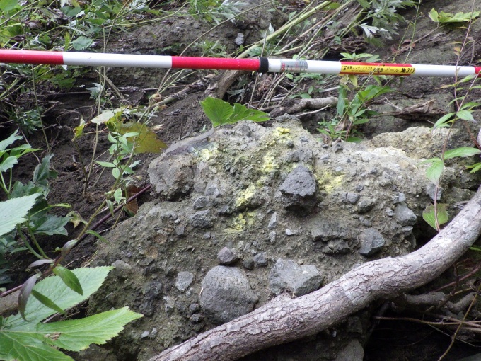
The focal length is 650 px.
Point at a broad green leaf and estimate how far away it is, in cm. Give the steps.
Position in the image: (87, 328)
Endpoints: (42, 335), (142, 316)
Size in pixels = √((142 − 42)² + (335 − 316)²) = 102 px
True size ≈ 15.9 cm
Distance = focal length × true size / size in pixels = 650 × 15.9 / 102 = 101.3 cm
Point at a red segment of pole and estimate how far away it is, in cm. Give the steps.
Position in the image: (216, 63)
Endpoints: (172, 61), (259, 65)
Size in pixels = √((259 − 172)² + (65 − 61)²) = 87 px
True size ≈ 21.4 cm
Distance = focal length × true size / size in pixels = 650 × 21.4 / 87 = 159.9 cm
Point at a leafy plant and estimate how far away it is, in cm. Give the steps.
Position in the image: (230, 112)
Endpoints: (202, 108), (269, 118)
Size in pixels = √((269 − 202)² + (118 − 108)²) = 68 px
True size ≈ 13.8 cm
Distance = focal length × true size / size in pixels = 650 × 13.8 / 68 = 131.9 cm
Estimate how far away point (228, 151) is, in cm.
137.5
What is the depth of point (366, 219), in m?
1.279
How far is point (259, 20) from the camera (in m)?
2.183
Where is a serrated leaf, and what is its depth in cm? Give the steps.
Position in the image: (60, 294)
Endpoints: (5, 323), (111, 267)
Size in pixels = √((111 − 5)² + (323 − 267)²) = 120 px
True size ≈ 19.8 cm
Distance = focal length × true size / size in pixels = 650 × 19.8 / 120 = 107.2 cm
